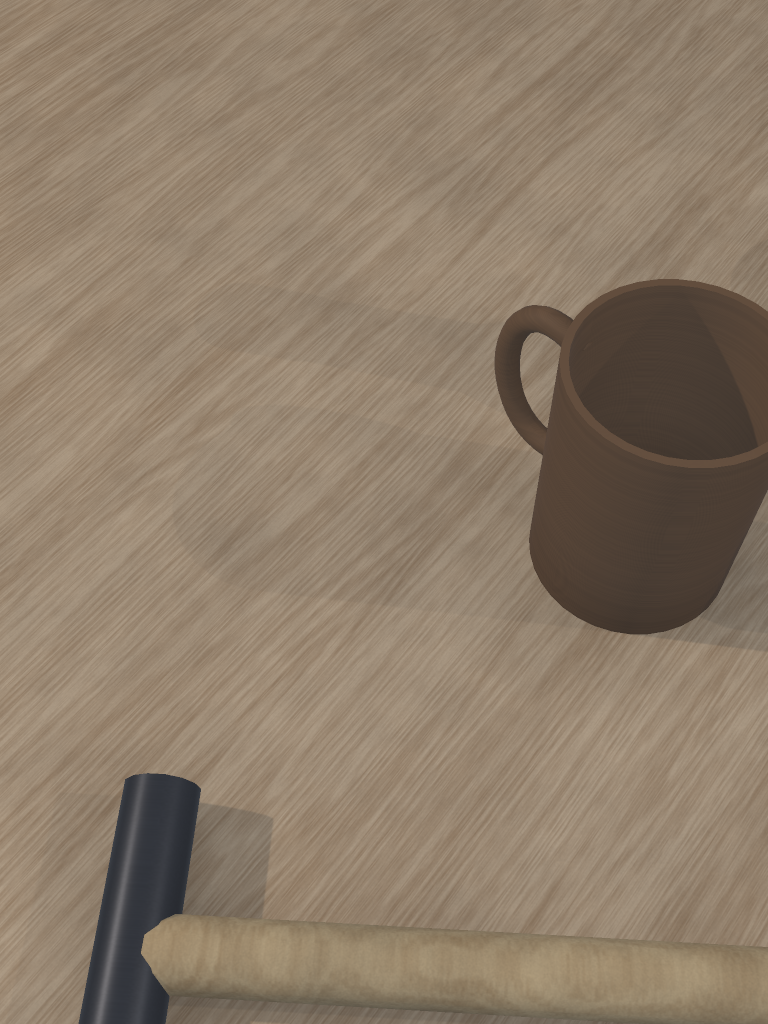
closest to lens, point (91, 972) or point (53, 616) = Point (91, 972).
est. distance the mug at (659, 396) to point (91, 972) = 0.286 m.
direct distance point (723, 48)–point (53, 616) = 0.487 m.
